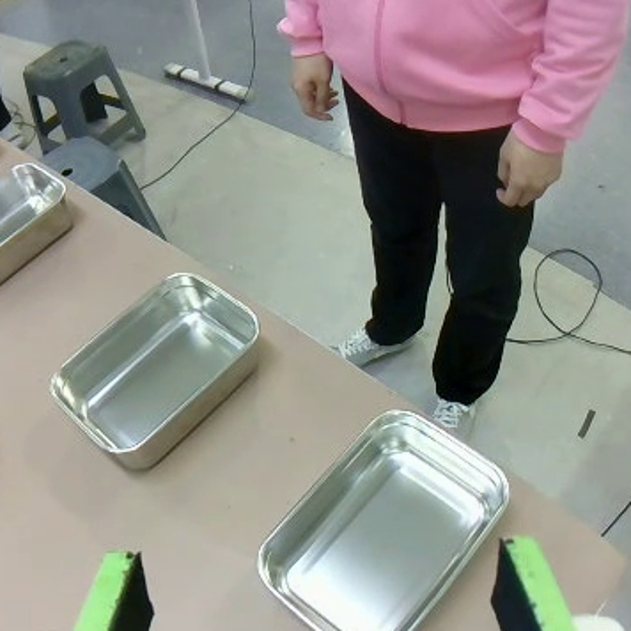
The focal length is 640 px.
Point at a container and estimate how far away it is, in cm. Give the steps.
Location: (387, 530)
Edge pixels: (308, 623), (458, 443)
Size in pixels = √((458 - 308)² + (623 - 443)²) = 234 px
Real size ≈ 18.4 cm
Depth = focal length × real size / size in pixels = 640 × 18.4 / 234 = 50.3 cm
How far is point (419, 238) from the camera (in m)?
1.305
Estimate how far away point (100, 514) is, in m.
0.553
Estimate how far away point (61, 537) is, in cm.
54.4
